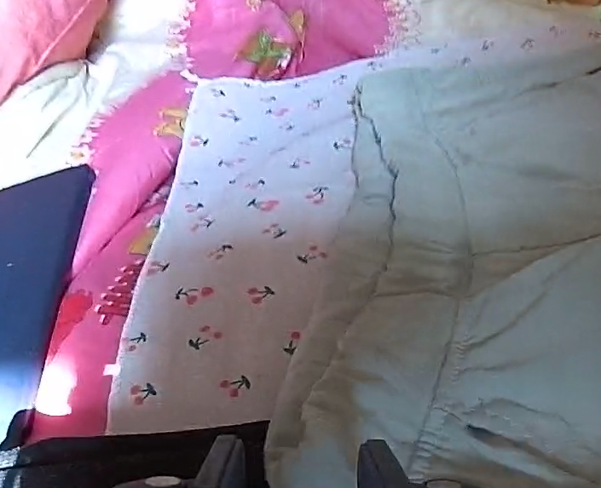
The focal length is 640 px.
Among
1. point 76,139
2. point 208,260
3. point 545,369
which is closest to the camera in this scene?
point 545,369

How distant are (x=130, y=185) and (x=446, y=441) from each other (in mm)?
288

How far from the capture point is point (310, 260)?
0.974ft

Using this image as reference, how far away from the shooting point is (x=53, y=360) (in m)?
0.291

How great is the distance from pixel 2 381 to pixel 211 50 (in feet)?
1.318

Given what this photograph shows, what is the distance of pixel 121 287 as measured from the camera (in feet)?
1.032

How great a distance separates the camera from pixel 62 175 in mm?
419

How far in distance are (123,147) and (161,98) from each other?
0.235ft

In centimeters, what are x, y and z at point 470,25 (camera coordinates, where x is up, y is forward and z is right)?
(19.6, 52.9, 15.0)

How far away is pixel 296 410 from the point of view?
0.677ft

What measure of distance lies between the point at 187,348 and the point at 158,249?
0.284 feet

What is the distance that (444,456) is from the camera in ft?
0.615

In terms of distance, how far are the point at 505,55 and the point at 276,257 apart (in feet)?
0.960

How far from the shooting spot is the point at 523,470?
0.182 metres

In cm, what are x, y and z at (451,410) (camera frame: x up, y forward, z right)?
(-5.5, 20.1, 5.0)

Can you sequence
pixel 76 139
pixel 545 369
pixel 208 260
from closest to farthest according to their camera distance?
1. pixel 545 369
2. pixel 208 260
3. pixel 76 139

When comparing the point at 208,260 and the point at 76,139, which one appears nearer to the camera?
the point at 208,260

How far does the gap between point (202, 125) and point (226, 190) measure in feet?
0.326

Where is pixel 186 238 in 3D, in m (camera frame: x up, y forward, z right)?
(0.004, 0.340, -0.062)

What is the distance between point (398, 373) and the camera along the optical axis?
0.702 ft

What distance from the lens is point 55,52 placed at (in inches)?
21.14

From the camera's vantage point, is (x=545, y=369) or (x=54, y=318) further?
(x=54, y=318)
